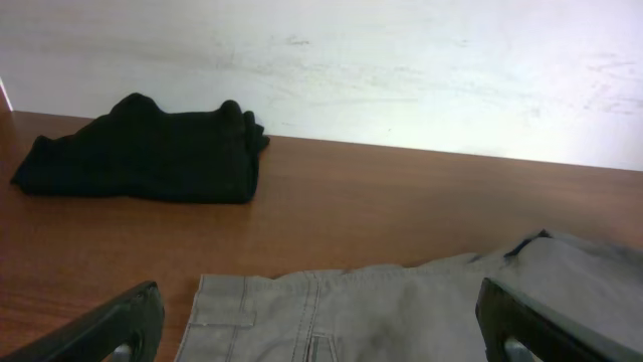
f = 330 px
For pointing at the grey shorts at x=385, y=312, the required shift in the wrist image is down.
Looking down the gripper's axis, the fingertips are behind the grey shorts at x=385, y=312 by 14.7 cm.
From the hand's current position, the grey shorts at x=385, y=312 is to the right.
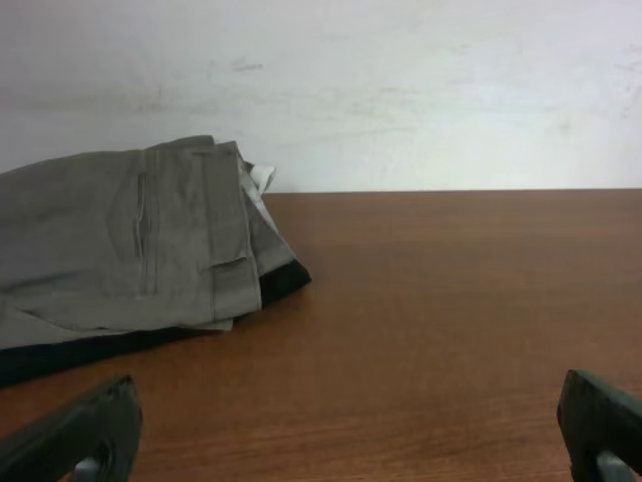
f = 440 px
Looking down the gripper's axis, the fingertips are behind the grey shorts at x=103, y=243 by 25.9 cm.
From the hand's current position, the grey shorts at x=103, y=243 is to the left.
